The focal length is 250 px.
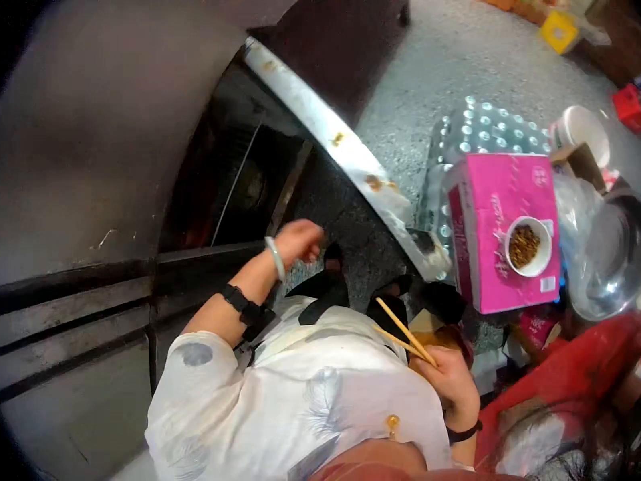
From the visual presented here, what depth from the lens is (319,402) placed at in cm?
18.7

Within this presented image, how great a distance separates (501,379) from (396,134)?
1.330 m

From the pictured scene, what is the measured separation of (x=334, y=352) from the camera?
0.811 feet

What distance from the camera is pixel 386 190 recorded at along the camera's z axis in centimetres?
33.5

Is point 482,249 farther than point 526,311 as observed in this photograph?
No

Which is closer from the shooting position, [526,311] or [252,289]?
[252,289]

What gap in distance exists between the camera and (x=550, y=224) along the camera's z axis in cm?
36.9

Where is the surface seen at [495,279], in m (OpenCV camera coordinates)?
(0.364, 0.078, 0.419)

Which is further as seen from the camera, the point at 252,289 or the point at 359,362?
the point at 252,289

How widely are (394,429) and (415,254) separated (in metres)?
0.232

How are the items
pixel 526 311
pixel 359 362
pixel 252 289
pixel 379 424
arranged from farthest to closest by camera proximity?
pixel 526 311
pixel 252 289
pixel 359 362
pixel 379 424

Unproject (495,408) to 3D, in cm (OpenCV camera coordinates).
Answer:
(38.9, 38.0, 35.4)

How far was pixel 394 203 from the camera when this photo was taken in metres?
0.334

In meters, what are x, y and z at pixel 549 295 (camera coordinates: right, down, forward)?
(0.538, 0.124, 0.383)

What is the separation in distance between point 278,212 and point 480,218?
86.9 centimetres

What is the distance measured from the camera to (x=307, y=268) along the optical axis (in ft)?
4.065

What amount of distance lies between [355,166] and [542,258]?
414 millimetres

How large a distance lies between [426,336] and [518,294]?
537 millimetres

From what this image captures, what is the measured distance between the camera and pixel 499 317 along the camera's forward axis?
38.66 inches

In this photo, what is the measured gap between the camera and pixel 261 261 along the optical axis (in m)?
0.377

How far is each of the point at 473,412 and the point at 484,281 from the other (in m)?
0.273

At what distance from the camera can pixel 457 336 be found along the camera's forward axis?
2.963 feet

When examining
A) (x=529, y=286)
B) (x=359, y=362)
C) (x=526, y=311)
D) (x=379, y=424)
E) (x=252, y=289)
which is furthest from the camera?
(x=526, y=311)
